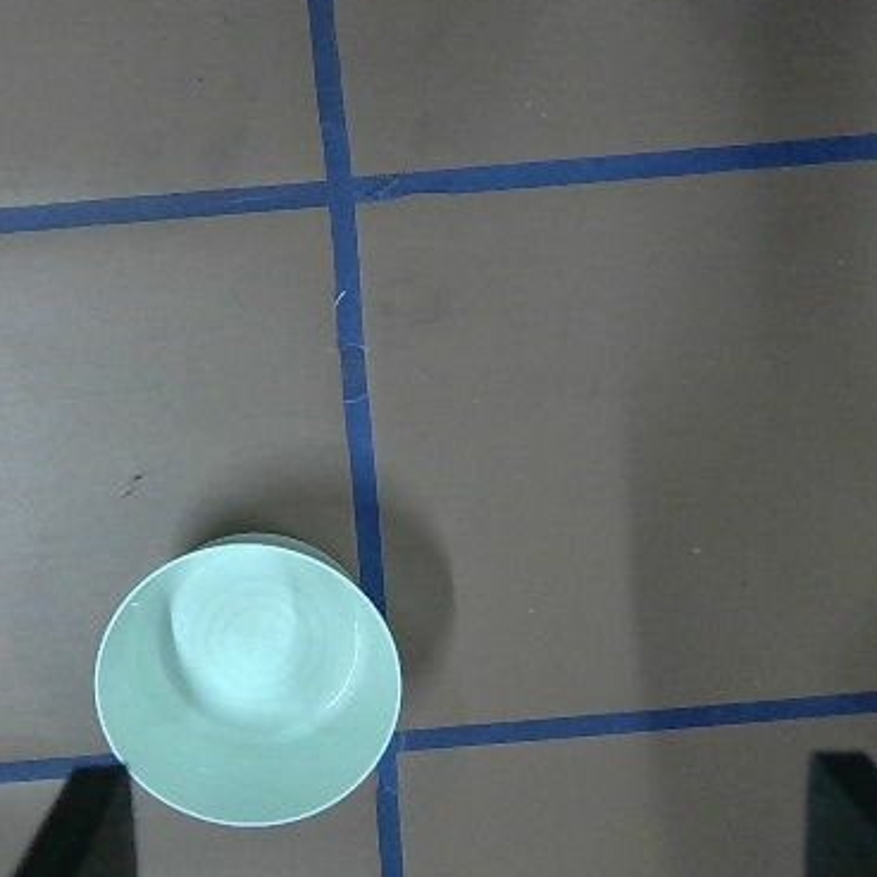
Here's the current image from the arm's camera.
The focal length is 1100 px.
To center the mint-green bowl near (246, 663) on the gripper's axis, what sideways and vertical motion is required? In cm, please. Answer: 7.1 centimetres left, then 9.1 centimetres down
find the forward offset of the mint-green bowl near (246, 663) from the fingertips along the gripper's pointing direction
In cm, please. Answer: 30.7 centimetres
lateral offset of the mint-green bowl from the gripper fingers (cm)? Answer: 7.1 centimetres left
